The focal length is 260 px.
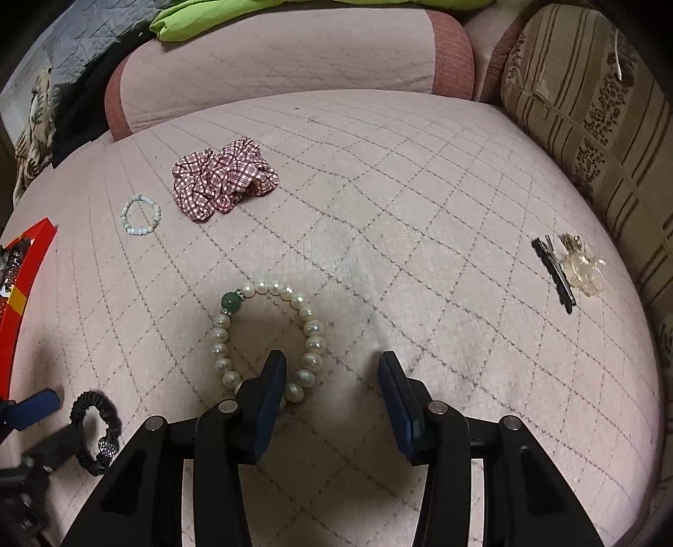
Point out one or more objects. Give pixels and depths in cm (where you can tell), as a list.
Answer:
- checked scrunchie (223, 177): 17.0 cm
- pearl bracelet (268, 338)
- hair clip (564, 268)
- striped cushion (597, 118)
- pale bead bracelet (141, 213)
- pink bolster (294, 63)

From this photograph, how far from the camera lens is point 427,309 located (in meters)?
0.138

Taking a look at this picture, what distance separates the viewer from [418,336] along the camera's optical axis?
130 millimetres

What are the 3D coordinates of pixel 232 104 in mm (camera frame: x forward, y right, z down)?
(323, -165, -308)

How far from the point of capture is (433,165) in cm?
20.6

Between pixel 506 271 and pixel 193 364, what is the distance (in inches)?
8.15

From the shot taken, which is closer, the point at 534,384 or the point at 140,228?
the point at 534,384

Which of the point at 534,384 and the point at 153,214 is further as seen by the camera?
the point at 153,214

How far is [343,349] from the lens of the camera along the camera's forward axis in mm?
130

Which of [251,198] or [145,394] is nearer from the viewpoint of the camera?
[145,394]

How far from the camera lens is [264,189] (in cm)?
18.2

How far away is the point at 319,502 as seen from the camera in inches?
3.57

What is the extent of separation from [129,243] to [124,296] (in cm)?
5.9

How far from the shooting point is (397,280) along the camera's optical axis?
14.9 cm

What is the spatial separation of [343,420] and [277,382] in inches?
1.52

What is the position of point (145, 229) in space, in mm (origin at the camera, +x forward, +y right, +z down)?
(182, -167, -54)

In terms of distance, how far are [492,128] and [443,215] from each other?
0.261 m

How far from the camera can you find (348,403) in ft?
0.381
